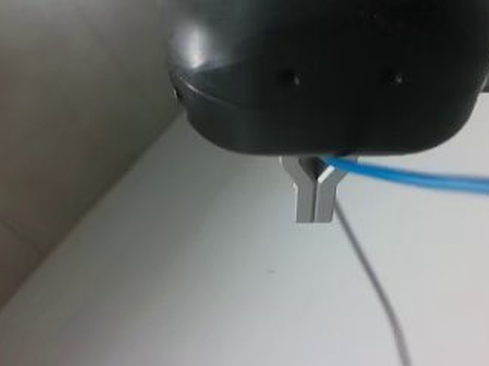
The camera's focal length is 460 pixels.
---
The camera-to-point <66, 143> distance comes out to 2.16m.
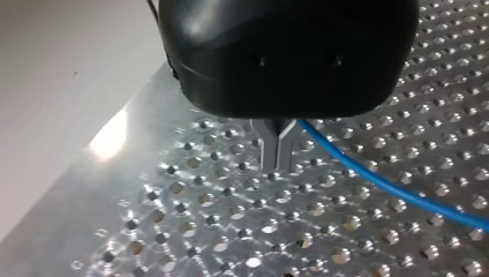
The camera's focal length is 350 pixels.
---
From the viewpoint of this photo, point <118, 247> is 0.19m away.
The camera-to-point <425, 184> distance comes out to 0.20m.
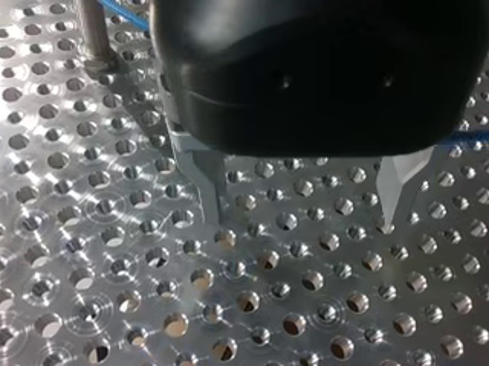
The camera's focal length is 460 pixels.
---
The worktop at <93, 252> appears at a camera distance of 0.19m.
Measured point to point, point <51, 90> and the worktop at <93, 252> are 0.09m apart.
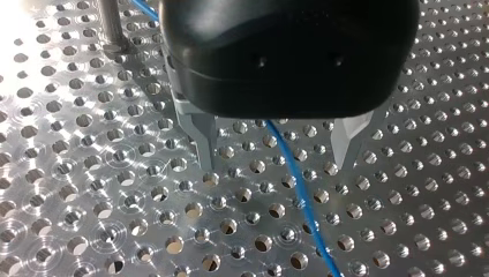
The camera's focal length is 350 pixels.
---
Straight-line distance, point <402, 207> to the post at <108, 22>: 0.21m.
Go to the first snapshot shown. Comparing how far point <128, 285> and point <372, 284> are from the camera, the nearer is point <372, 284>.
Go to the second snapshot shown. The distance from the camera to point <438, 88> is 0.25m.
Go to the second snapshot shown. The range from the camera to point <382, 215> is 0.19m.
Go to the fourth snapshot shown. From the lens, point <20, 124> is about 0.19m away.
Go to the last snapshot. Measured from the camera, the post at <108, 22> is 0.21m away.
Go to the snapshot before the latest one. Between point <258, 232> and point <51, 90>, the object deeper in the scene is point <51, 90>.
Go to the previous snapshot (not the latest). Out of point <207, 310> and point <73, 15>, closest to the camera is point <207, 310>.
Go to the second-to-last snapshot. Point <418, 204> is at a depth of 0.21m.
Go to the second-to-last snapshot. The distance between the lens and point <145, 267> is 0.18m.
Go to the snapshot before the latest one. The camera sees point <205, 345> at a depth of 0.17m.
